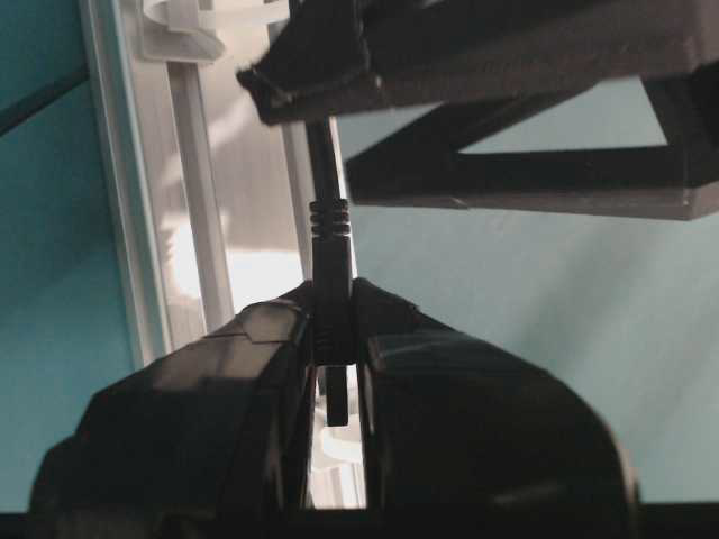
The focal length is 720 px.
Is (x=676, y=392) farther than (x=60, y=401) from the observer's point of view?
Yes

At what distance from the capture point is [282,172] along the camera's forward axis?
0.195 metres

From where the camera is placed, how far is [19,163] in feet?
0.598

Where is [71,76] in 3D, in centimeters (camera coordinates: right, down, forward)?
(-7.3, -5.0, 19.1)

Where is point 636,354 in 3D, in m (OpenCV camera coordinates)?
(0.131, 0.041, 0.322)

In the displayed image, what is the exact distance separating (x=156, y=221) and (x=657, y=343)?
251 millimetres

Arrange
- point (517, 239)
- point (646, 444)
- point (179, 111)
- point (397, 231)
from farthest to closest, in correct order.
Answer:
1. point (646, 444)
2. point (517, 239)
3. point (397, 231)
4. point (179, 111)

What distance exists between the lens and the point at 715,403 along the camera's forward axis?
35.5 cm

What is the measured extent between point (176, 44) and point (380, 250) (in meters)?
0.101

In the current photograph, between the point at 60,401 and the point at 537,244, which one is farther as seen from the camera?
the point at 537,244

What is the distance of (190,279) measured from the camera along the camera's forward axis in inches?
7.02

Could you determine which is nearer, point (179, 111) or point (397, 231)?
point (179, 111)

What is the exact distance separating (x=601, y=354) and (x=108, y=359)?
0.209 m

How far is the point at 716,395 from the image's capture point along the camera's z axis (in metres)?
0.356

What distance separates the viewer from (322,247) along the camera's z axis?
0.509ft

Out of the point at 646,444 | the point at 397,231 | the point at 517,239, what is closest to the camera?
the point at 397,231

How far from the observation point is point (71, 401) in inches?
7.36

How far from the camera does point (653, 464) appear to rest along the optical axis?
1.071ft

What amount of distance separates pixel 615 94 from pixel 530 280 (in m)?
0.100

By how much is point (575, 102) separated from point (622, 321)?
0.098 metres

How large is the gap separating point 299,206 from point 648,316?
204 millimetres

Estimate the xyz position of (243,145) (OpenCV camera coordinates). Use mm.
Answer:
(-27, -31, 189)

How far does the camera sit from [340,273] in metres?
0.154
